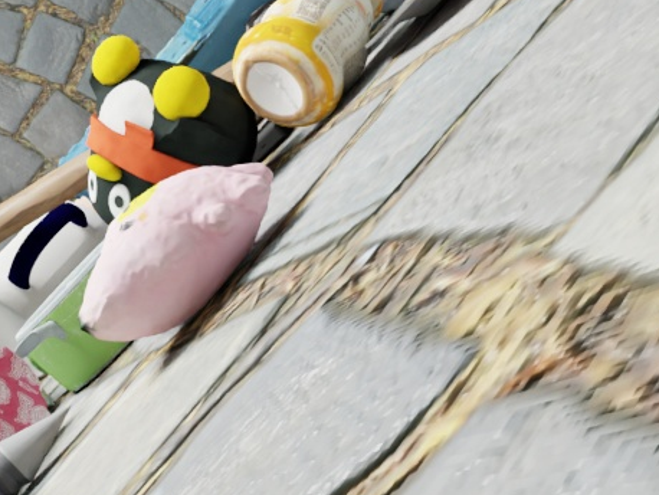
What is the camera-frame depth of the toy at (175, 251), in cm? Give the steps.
Opposite edges: (260, 162), (95, 338)
Actual size across the line of sight ≈ 9.9 cm
Size in the image = sqrt((260 - 95)^2 + (338 - 162)^2) = 241 px
Focal length ≈ 1320 px
Depth = focal length * actual size / size in the image = 1320 * 9.9 / 241 = 54.2 cm
